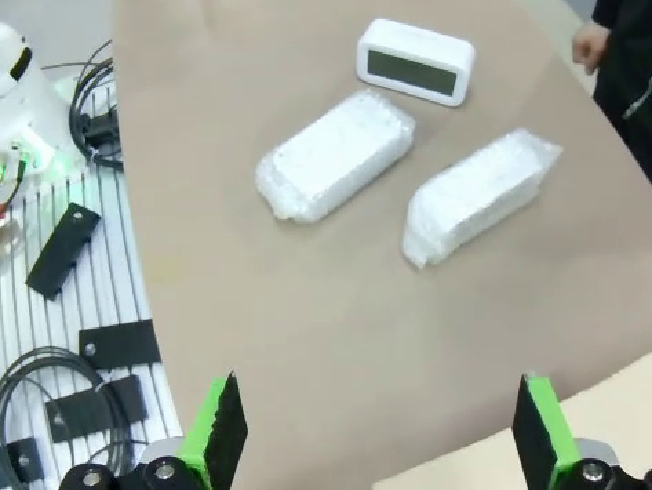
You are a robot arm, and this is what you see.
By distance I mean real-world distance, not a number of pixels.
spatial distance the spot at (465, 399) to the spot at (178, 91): 0.508 metres
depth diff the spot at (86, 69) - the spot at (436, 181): 0.371 metres
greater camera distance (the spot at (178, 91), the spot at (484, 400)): The spot at (178, 91)
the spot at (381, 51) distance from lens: 0.546 metres
